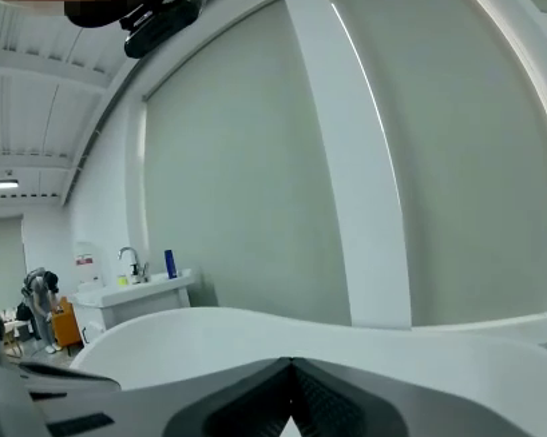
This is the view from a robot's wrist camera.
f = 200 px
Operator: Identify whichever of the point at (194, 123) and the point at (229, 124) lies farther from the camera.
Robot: The point at (194, 123).
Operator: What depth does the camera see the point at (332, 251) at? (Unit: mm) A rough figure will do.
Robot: About 815 millimeters.
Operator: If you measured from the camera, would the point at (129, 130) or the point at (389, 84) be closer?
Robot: The point at (389, 84).
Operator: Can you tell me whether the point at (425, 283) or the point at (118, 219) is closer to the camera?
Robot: The point at (425, 283).
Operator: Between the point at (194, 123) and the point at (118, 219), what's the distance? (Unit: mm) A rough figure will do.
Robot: About 1094 millimeters.
